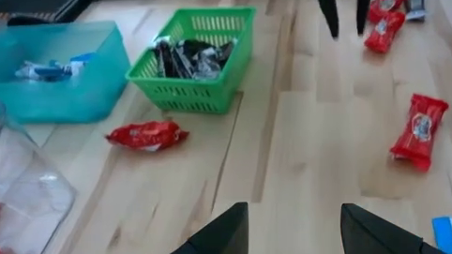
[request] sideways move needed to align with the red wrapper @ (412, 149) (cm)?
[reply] The left/right gap between the gripper fingers and the red wrapper @ (412, 149) measures 12.2 cm to the right.
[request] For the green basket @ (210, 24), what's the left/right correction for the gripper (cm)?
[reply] The side-to-side move that centers the gripper on the green basket @ (210, 24) is 8.9 cm to the left.
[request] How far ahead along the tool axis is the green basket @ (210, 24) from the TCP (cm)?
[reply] The approach depth from the fingertips to the green basket @ (210, 24) is about 35.1 cm.
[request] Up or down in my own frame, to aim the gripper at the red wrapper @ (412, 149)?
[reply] In gripper coordinates, the vertical direction toward the red wrapper @ (412, 149) is down.
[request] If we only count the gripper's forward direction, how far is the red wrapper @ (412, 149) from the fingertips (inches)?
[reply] The forward offset of the red wrapper @ (412, 149) from the gripper's fingertips along the gripper's pointing direction is 6.7 in.
